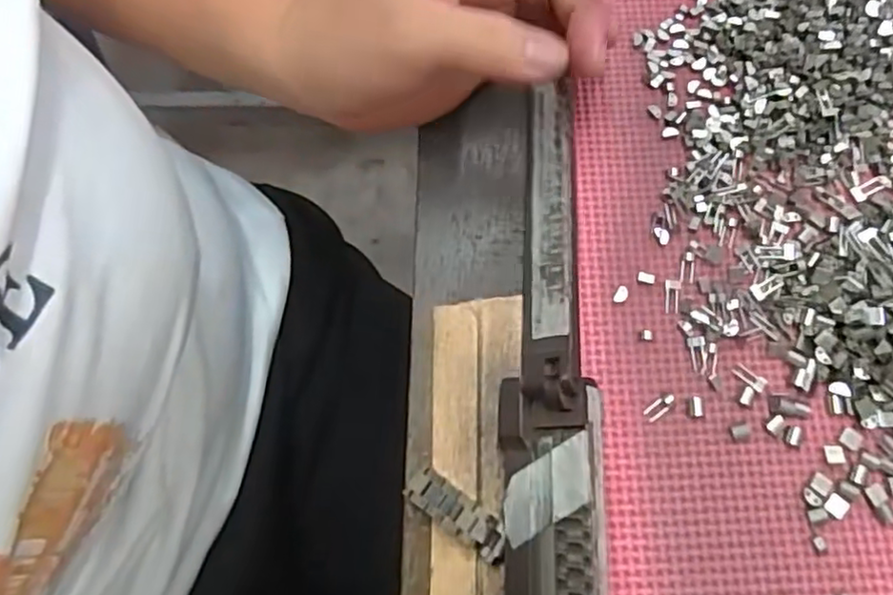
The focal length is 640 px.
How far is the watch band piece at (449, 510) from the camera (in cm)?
22.6
